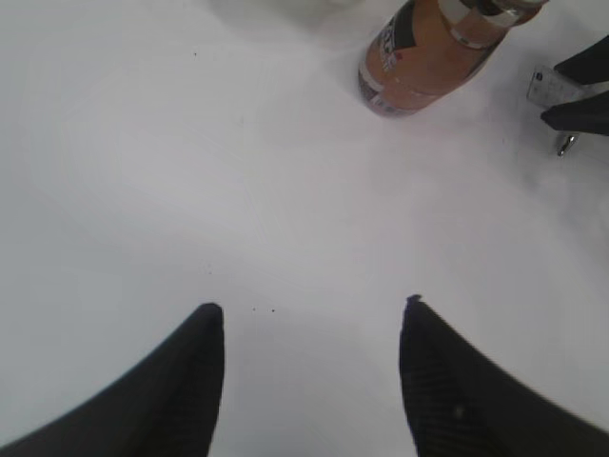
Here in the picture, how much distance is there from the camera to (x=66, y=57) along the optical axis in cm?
28.8

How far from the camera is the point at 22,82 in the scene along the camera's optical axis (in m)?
0.283

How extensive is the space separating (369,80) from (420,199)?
9.2 cm

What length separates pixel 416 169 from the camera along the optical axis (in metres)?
0.336

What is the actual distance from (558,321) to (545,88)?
17.7 centimetres

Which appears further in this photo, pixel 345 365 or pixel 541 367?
pixel 541 367

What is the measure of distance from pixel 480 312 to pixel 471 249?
4.6 cm

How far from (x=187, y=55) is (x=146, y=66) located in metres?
0.027

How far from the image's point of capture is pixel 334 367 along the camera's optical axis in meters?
0.316

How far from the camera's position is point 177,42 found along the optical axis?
11.93 inches

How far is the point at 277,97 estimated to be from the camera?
1.035 feet

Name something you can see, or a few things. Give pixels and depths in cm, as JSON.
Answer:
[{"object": "coffee", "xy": [428, 52], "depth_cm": 24.4}]

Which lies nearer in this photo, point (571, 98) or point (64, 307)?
point (64, 307)

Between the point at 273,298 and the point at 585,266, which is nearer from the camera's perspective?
the point at 273,298

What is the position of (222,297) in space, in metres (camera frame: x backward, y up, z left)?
(-0.302, -0.054, 0.053)

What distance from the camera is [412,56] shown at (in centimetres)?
25.4

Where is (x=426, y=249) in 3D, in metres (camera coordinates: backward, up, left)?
(-0.335, -0.026, -0.087)

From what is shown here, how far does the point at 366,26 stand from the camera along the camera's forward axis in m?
0.332
